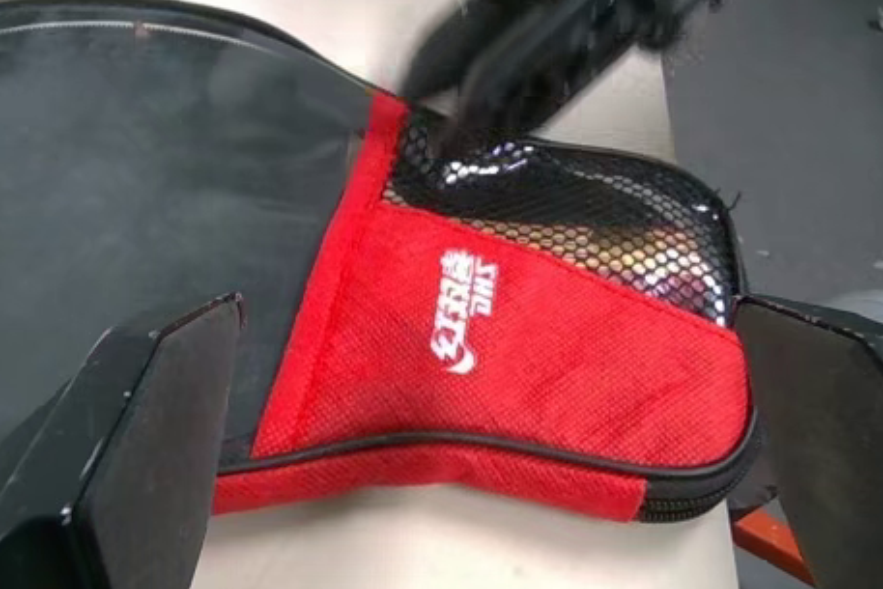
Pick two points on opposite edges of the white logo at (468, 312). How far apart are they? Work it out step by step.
Actual size ~ 1.5 cm
Edge pixels: (437, 309), (488, 315)
Apparent size = sqrt((488 - 437)**2 + (315 - 309)**2) = 51 px
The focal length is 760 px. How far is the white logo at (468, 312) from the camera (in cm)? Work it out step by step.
Depth = focal length * actual size / apparent size = 760 * 1.5 / 51 = 22.4 cm
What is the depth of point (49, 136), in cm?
23.2
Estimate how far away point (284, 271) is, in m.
0.221
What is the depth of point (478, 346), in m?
0.207
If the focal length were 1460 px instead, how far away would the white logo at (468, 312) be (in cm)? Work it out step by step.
Depth = focal length * actual size / apparent size = 1460 * 1.5 / 51 = 42.9 cm
